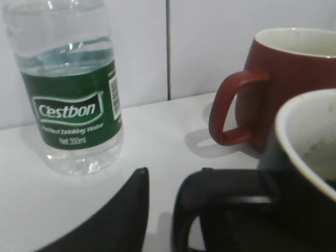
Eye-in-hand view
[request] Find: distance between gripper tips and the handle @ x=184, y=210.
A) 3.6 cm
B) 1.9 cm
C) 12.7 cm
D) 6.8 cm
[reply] A
